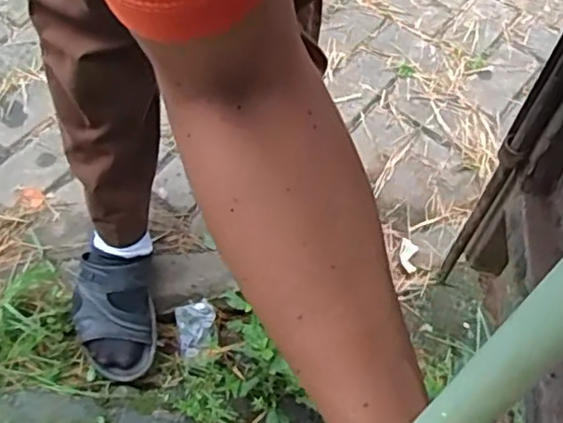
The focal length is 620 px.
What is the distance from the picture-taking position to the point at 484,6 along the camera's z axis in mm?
1364

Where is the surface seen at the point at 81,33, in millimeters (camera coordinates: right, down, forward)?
(-210, -186, 672)

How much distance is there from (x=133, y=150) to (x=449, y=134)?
0.613 m

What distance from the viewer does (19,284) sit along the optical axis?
94.4 cm

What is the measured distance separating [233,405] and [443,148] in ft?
1.993

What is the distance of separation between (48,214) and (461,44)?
0.879 metres

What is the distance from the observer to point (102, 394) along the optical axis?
34.84 inches

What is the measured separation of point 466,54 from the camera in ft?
4.196

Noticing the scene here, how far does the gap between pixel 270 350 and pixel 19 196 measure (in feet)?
1.700

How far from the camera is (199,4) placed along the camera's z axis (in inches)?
8.92

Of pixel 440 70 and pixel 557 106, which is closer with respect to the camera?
pixel 557 106

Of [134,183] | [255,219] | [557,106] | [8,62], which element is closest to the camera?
[255,219]

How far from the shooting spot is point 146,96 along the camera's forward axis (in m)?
0.796

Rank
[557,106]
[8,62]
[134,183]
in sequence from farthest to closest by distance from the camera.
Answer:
1. [8,62]
2. [134,183]
3. [557,106]

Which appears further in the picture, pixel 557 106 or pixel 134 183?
pixel 134 183

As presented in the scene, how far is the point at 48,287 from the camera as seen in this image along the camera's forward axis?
959 millimetres

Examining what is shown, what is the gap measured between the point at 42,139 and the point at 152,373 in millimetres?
478

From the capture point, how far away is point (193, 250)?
1023 mm

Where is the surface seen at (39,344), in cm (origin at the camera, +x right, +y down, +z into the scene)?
(-35.5, 19.7, 92.8)

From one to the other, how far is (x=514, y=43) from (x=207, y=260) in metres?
0.819

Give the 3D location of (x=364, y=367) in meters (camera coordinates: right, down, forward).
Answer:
(0.038, 0.070, 0.275)

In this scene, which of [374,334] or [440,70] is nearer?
[374,334]

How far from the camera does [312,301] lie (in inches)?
10.76
